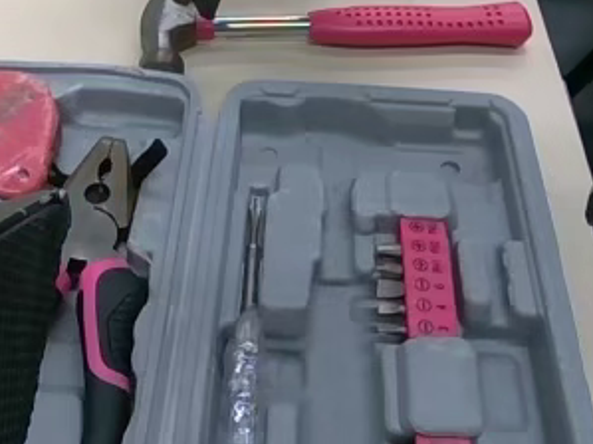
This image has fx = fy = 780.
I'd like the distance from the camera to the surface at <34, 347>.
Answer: 3.5 inches
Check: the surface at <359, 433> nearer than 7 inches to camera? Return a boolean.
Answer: False
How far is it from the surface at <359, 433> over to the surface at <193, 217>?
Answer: 3.5 inches
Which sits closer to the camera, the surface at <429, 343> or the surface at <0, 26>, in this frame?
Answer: The surface at <429, 343>
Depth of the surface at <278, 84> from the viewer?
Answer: 11.7 inches
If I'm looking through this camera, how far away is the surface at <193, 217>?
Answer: 10.4 inches
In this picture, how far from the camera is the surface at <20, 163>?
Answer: 10.6 inches
